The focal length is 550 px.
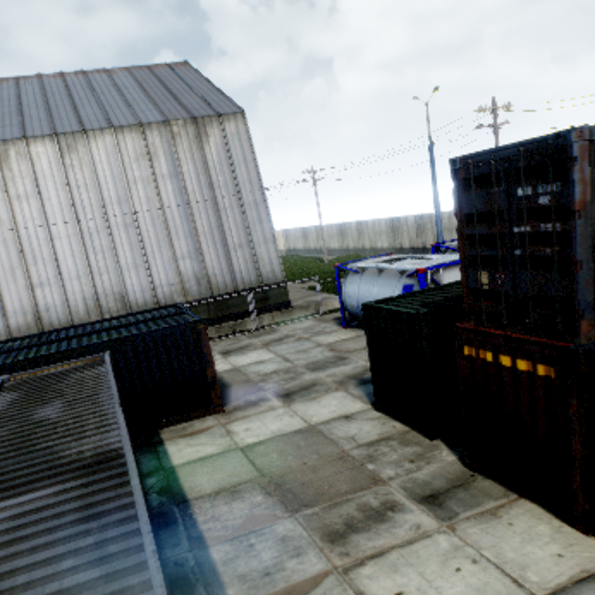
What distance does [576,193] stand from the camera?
7.82m

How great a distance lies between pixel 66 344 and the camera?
16.4 m

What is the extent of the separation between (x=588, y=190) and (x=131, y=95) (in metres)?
31.5

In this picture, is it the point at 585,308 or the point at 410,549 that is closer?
the point at 585,308

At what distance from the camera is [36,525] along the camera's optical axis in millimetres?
5439

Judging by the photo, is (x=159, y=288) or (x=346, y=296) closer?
(x=346, y=296)

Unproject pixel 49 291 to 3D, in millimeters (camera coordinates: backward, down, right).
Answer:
(-26982, -196, -12368)

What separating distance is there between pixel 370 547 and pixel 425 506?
5.06 feet

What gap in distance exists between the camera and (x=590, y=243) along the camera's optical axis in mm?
7991

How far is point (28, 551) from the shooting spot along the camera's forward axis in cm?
495

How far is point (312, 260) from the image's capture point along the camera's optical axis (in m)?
62.8

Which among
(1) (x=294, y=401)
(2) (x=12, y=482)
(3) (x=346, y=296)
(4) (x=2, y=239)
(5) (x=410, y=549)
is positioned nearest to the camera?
(2) (x=12, y=482)

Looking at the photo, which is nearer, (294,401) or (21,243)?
(294,401)

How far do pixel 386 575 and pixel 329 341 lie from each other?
15.8m

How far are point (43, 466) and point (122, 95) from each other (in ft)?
103

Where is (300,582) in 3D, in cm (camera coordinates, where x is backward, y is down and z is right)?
(-821, 448, 3)

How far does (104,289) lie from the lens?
27.8 m

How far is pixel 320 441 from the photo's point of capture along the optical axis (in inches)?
529

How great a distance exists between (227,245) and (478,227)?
21675mm

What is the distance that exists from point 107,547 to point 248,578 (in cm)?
444

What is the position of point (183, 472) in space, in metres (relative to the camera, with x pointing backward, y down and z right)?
(-12.88, 4.27, -2.79)

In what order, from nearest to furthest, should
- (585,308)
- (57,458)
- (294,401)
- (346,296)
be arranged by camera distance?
(57,458) → (585,308) → (294,401) → (346,296)

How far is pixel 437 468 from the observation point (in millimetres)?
11163
